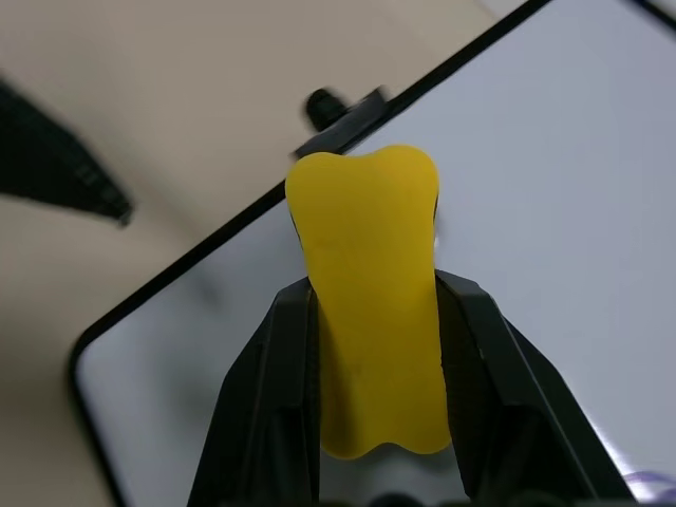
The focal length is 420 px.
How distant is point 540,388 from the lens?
0.064 meters

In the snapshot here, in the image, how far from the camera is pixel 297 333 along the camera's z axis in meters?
0.078

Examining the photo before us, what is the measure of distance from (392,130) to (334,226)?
0.156 feet

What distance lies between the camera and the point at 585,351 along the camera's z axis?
3.96 inches

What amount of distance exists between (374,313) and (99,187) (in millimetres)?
67

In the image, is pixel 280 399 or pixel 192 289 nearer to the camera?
pixel 280 399

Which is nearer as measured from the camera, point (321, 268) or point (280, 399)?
point (280, 399)

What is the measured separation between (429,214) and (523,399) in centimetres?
4.6

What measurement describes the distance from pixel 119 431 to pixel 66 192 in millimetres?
69

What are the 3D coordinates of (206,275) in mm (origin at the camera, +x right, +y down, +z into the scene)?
(-38, 7, 125)

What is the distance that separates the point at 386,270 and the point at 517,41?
0.089 m

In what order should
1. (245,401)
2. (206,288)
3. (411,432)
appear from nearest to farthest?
1. (245,401)
2. (411,432)
3. (206,288)

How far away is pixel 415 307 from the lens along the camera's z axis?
9.0 cm

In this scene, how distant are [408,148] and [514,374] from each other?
0.184ft

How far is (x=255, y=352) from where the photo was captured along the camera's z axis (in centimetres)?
7.1

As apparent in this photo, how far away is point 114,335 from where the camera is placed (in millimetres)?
126

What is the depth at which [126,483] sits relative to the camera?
115 mm

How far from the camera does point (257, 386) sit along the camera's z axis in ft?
0.216

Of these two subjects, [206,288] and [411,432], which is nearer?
[411,432]

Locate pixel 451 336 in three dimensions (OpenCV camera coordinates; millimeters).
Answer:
(24, 17, 82)

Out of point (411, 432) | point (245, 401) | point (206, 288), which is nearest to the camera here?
point (245, 401)

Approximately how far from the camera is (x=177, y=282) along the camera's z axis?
126 millimetres

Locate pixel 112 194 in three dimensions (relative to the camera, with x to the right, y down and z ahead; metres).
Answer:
(-0.051, -0.013, 0.095)
